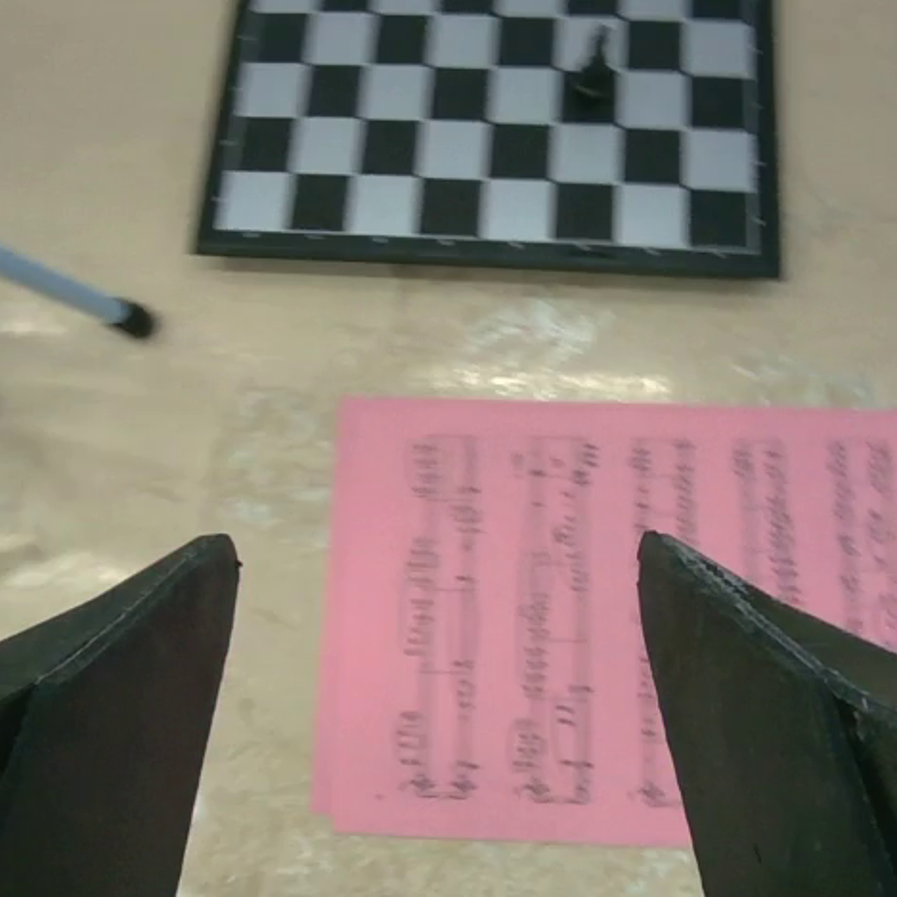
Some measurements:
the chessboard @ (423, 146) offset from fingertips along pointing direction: 35.5cm
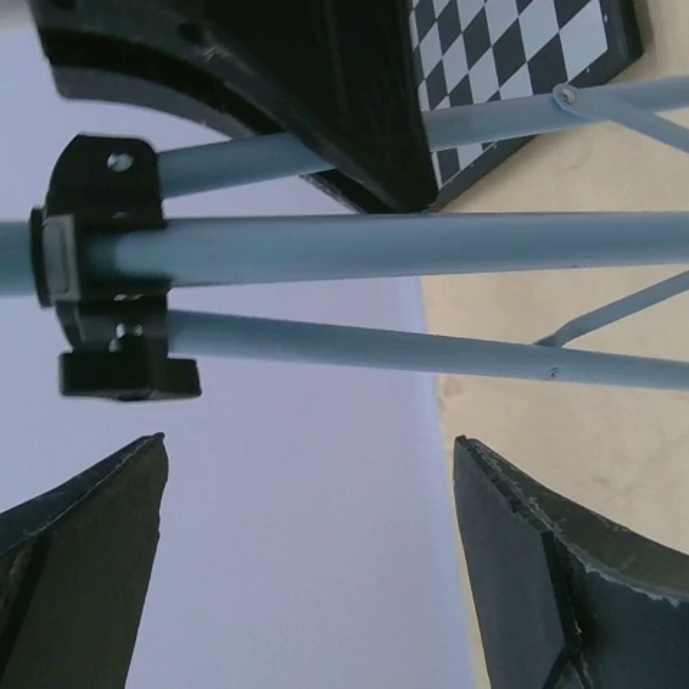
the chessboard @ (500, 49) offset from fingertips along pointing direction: 40.1cm
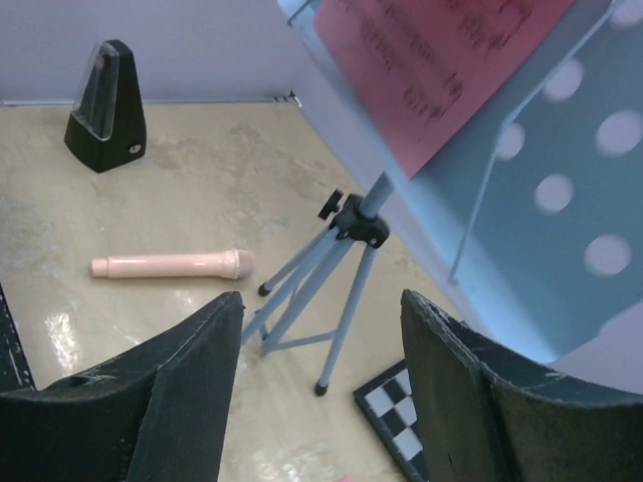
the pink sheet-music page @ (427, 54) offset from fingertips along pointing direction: 22.2cm
